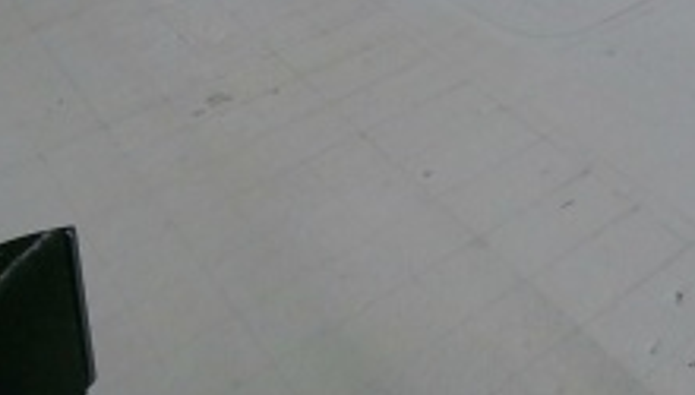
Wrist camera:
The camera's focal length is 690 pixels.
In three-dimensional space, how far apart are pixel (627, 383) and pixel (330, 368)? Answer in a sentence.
That's roughly 0.074 meters.
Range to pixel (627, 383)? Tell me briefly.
0.169 meters or so.
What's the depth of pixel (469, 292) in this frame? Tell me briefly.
Depth: 0.189 meters.
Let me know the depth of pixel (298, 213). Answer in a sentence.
It's roughly 0.212 meters from the lens.
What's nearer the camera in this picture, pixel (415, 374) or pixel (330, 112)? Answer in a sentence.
Pixel (415, 374) is nearer the lens.
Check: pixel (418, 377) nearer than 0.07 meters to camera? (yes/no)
no
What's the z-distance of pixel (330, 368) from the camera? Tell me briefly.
Somewhere near 0.174 meters.
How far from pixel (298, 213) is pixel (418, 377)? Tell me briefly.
About 0.066 meters apart.
